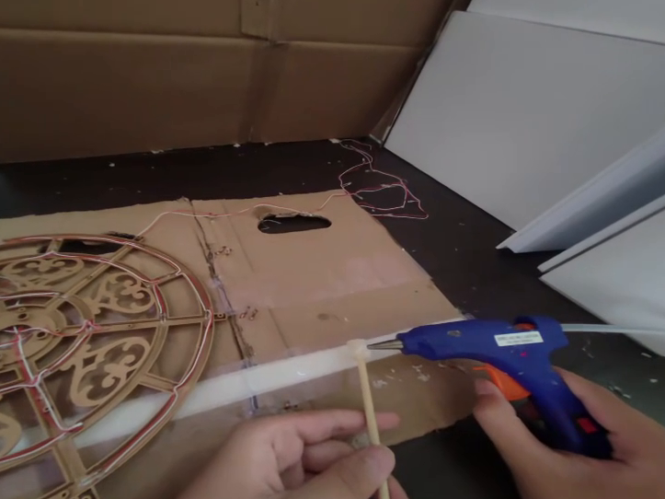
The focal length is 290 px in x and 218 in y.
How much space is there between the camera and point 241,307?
0.750 ft

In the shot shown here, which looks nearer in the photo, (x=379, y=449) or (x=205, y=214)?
(x=379, y=449)

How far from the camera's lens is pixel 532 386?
19.7 cm

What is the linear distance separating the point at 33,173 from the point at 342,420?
1.618 feet

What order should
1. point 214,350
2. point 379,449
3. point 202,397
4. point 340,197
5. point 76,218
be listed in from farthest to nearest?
1. point 340,197
2. point 76,218
3. point 214,350
4. point 202,397
5. point 379,449

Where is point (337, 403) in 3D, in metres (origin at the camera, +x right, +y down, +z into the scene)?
(0.003, 0.138, 0.188)

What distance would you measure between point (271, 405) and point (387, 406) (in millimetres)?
81

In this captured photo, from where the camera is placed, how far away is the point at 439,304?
290mm

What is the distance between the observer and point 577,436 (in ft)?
0.603

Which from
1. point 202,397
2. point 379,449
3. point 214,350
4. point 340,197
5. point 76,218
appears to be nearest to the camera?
point 379,449

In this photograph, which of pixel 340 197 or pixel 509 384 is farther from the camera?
pixel 340 197

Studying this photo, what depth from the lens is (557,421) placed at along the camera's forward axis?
0.623 ft

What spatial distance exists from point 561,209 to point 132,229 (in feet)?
1.427

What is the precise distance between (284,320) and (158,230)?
0.176m

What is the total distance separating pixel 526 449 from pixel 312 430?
122 millimetres

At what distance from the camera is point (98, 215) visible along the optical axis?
0.280 metres

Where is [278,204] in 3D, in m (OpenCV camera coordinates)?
(-0.067, -0.072, 0.361)

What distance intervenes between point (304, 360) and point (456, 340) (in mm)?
104

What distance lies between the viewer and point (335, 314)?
24.9 centimetres

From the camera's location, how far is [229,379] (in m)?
0.181

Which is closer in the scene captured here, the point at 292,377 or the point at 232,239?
the point at 292,377

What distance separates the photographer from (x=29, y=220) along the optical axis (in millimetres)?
255

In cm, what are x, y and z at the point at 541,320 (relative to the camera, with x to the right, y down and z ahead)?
(13.9, 6.5, 22.0)
